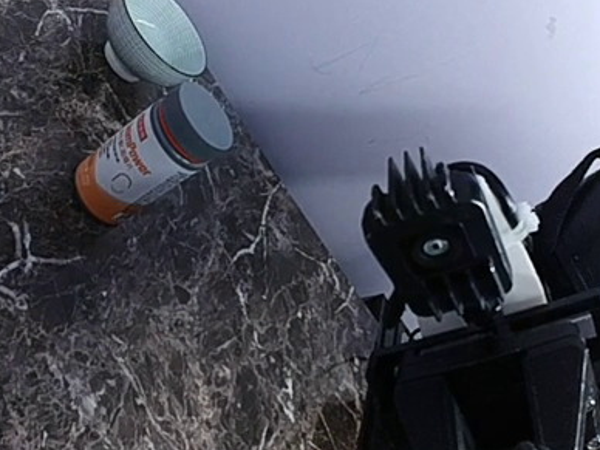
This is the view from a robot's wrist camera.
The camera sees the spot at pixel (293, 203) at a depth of 65.6 cm.
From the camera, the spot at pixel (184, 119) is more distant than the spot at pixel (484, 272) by 15.1 cm.
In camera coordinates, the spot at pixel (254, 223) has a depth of 55.0 cm.
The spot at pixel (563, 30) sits 57.6 cm from the camera.
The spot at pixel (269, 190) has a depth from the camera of 61.8 cm.
